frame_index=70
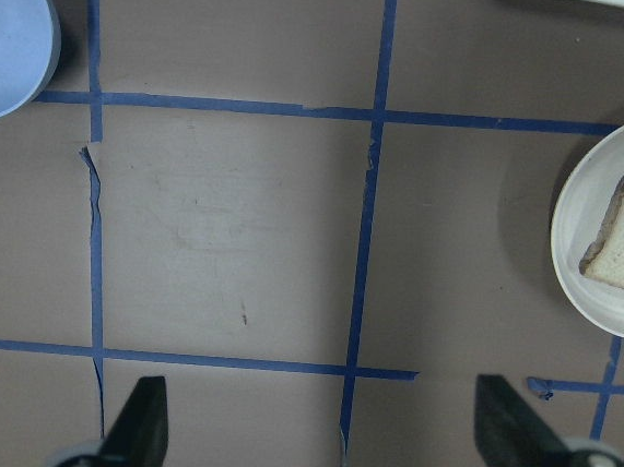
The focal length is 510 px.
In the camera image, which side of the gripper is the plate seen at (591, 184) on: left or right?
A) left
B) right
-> B
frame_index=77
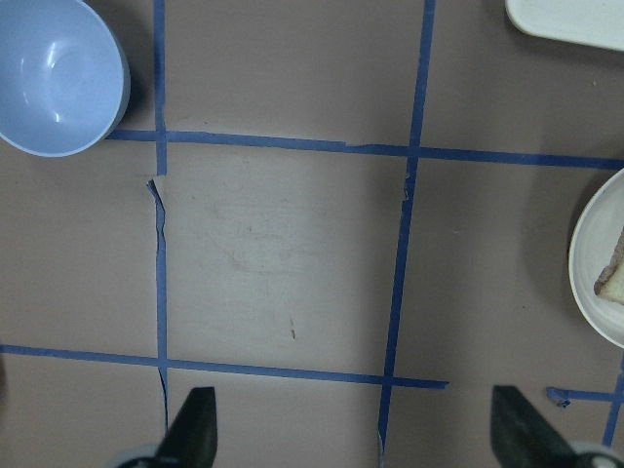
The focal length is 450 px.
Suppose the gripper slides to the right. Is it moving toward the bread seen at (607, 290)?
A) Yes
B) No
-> A
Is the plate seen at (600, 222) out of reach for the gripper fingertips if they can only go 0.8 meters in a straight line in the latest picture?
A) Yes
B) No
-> B
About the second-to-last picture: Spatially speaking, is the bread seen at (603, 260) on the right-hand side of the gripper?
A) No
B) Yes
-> B
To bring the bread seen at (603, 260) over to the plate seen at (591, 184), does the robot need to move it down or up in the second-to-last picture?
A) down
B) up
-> B
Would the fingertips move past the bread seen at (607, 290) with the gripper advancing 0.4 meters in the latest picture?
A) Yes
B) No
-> A
